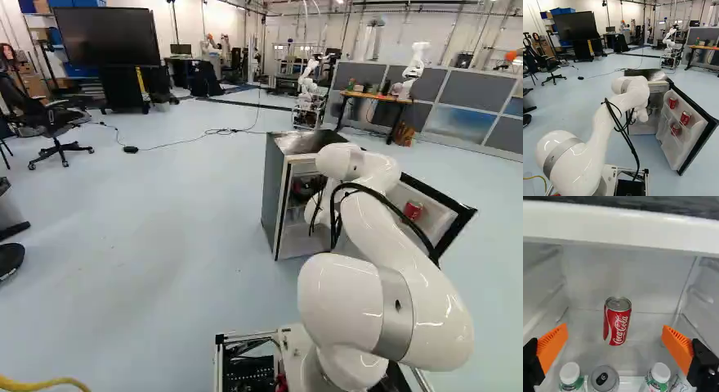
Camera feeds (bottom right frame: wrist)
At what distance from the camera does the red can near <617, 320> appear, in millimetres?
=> 254 millimetres
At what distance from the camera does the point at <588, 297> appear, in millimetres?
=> 378 millimetres
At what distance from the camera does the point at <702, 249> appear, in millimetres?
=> 71 millimetres
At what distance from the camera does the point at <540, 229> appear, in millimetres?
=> 61 millimetres
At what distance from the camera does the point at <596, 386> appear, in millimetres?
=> 210 millimetres
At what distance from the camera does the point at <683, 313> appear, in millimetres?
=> 398 millimetres
